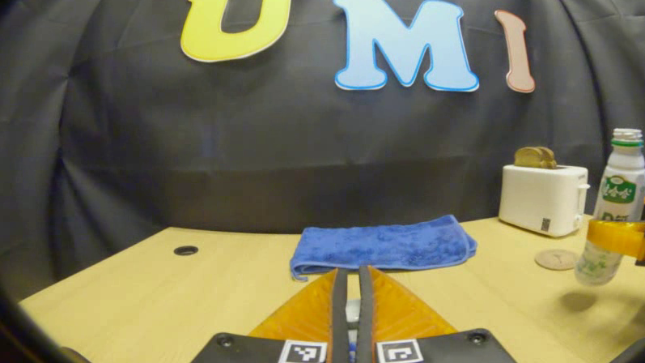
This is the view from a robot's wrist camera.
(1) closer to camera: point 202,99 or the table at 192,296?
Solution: The table at 192,296, it seems.
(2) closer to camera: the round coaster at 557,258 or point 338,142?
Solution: The round coaster at 557,258, it seems.
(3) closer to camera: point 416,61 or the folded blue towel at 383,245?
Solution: The folded blue towel at 383,245, it seems.
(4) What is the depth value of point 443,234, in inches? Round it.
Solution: Approximately 19 in.
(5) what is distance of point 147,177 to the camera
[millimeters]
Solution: I'd say 644 mm.
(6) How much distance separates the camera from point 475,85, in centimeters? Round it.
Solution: Close to 56 cm.
